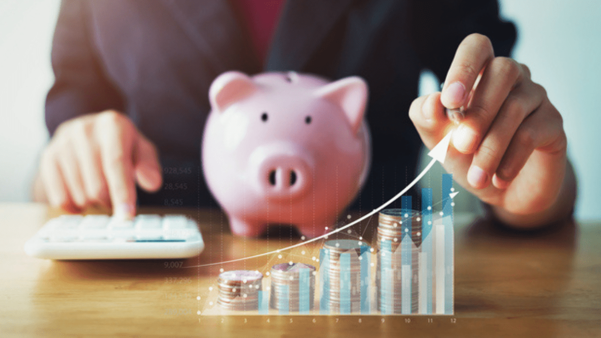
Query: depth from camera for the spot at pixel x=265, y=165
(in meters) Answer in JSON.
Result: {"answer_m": 0.554}
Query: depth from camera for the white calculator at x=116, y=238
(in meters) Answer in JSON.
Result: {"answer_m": 0.526}
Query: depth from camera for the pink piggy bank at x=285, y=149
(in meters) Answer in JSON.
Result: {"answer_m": 0.550}
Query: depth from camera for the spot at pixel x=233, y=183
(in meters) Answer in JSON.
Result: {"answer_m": 0.575}
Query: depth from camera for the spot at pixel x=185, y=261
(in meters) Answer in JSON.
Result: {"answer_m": 0.531}
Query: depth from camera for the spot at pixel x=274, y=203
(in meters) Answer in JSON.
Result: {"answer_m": 0.568}
